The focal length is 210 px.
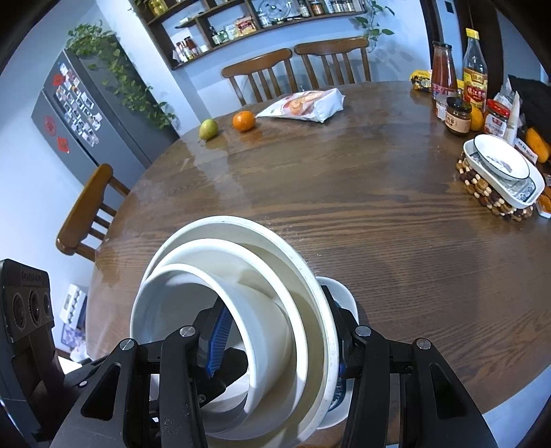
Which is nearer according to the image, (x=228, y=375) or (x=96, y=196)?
(x=228, y=375)

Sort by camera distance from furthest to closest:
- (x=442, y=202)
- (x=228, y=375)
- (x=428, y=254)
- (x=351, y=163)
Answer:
(x=351, y=163), (x=442, y=202), (x=428, y=254), (x=228, y=375)

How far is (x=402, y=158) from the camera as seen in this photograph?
28.0cm

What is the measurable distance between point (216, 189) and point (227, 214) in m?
0.086

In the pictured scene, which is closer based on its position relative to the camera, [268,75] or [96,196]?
[96,196]

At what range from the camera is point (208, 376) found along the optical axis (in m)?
0.066

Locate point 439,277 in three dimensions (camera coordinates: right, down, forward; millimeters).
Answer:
(174, 44, 170)

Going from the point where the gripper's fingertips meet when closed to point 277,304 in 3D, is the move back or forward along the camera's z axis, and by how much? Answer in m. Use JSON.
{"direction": "back", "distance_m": 0.030}

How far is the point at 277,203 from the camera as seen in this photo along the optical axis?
308 millimetres

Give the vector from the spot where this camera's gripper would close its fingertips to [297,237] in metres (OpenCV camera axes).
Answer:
(0.029, -0.034, 0.133)

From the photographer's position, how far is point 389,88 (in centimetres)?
44.9

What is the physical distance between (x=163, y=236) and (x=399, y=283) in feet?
1.254

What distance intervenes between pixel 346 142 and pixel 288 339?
0.356 meters

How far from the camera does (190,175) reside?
46.3 centimetres

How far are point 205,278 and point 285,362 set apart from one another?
0.175 ft

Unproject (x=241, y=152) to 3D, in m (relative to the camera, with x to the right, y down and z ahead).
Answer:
(-0.070, -0.183, 0.438)

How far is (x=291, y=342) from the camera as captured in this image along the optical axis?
92 millimetres

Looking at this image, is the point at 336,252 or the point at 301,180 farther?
the point at 301,180

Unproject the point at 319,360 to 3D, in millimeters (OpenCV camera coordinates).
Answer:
(19, 51, 75)

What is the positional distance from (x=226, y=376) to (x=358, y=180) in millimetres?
286

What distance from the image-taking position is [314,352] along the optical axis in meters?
0.077

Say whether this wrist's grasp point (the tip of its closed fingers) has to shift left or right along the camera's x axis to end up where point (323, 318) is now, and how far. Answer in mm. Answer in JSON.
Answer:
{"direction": "right", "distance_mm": 17}

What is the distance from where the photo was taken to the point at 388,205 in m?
0.243

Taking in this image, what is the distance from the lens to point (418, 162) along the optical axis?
26.4cm

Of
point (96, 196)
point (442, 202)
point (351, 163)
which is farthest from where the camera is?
point (96, 196)

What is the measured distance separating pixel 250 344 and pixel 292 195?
0.854 feet

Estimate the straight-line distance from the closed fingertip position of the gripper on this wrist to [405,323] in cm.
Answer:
13.7
